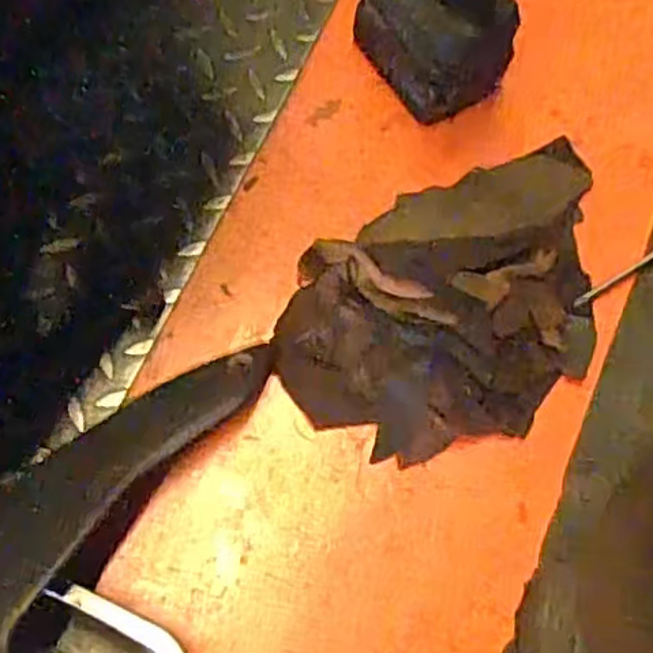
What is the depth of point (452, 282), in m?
0.577
